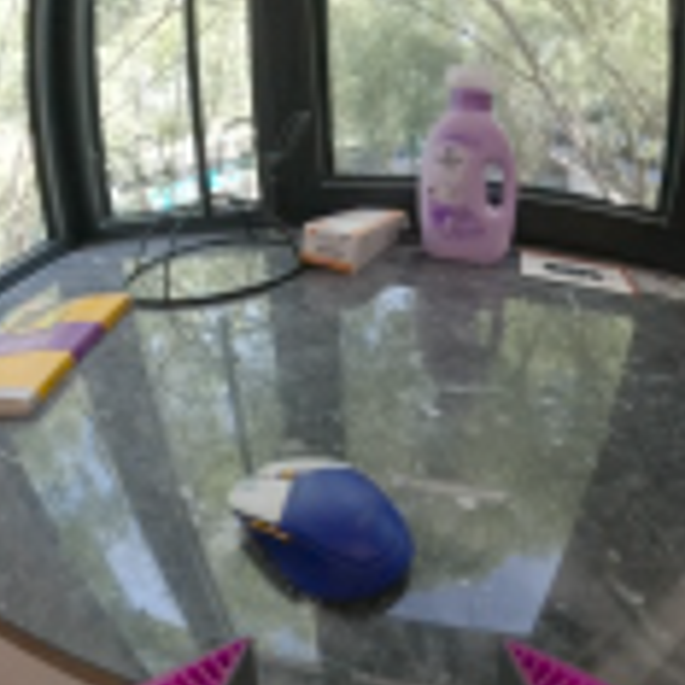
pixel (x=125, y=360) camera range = 47.9 centimeters
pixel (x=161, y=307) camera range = 59.3 centimeters
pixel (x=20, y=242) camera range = 85.9 centimeters
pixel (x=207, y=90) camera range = 79.0 centimeters
